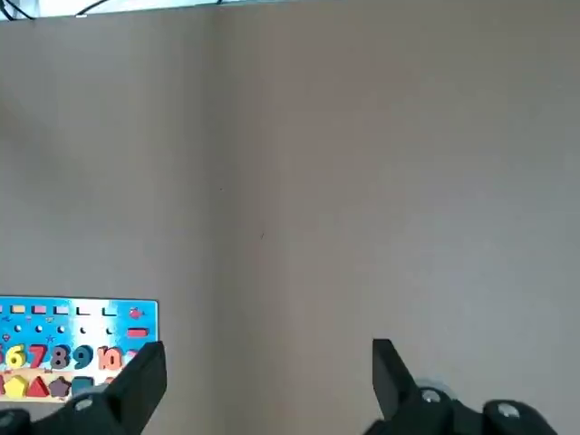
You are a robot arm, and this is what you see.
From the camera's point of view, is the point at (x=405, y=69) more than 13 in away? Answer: Yes
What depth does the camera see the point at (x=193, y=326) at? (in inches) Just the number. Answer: 23.3
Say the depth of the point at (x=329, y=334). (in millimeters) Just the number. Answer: 586
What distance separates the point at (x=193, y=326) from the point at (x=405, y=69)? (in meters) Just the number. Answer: 0.550
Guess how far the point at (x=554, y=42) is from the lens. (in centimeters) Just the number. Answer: 55.5
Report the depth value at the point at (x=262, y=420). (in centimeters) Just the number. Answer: 59.4
